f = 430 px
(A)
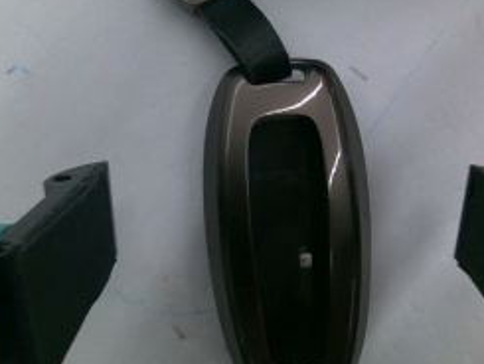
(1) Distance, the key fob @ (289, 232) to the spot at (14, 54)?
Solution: 9.1 centimetres
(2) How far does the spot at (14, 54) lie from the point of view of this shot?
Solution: 11.9 centimetres
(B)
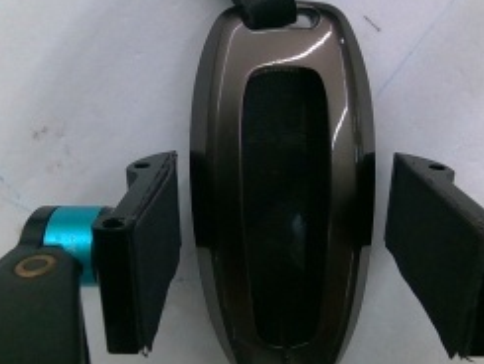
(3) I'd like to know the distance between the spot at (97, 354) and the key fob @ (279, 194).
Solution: 6.5 centimetres
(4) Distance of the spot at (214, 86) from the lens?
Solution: 8.9 centimetres
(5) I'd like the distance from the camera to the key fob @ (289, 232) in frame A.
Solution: 10.6 centimetres
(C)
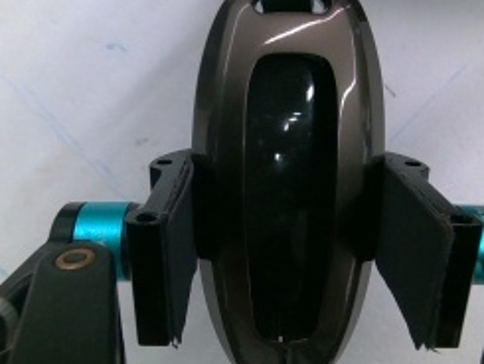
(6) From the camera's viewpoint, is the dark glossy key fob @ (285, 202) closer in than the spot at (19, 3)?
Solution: Yes
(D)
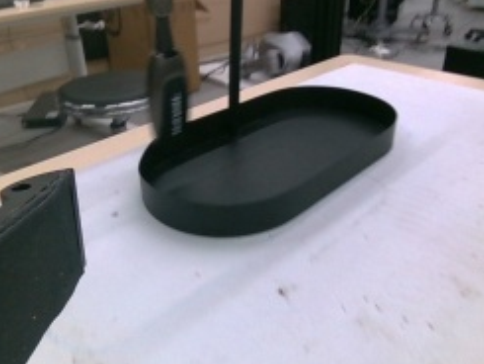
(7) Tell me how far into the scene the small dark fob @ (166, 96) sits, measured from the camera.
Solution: 34.4 centimetres
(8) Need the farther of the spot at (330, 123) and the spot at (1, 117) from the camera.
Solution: The spot at (1, 117)
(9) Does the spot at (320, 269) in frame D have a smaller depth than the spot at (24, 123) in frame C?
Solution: No
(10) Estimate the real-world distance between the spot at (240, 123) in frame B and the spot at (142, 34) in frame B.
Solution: 3.6 centimetres
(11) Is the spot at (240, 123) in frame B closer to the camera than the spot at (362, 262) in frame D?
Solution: Yes
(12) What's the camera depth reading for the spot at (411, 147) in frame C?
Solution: 14.2 centimetres
